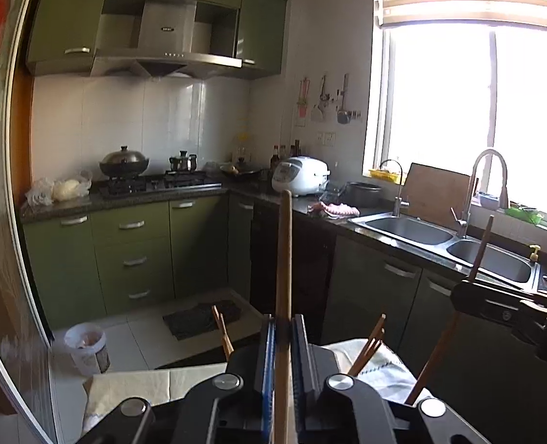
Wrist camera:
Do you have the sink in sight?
yes

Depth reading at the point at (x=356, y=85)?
1.65 metres

